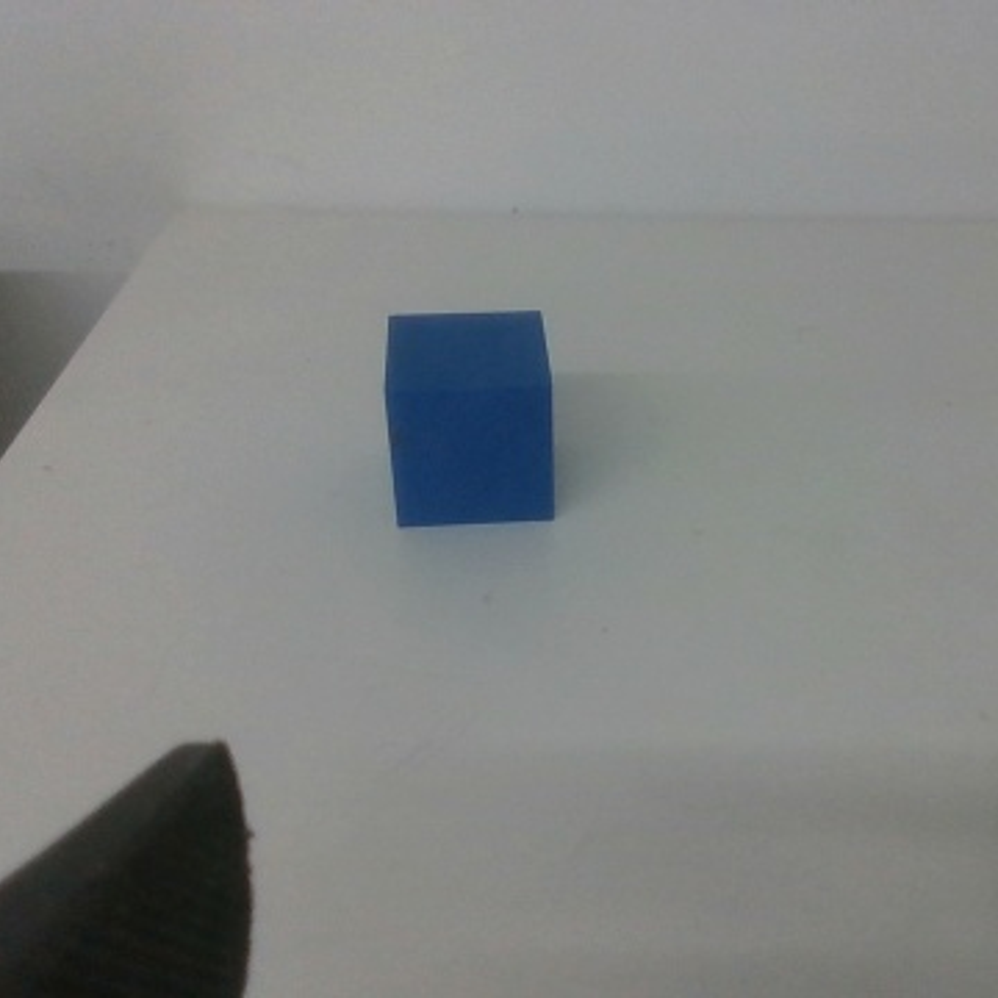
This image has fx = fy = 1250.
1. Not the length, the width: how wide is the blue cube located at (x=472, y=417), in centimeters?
5.0 centimeters.
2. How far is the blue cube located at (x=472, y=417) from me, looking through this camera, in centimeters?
37.9 centimeters.
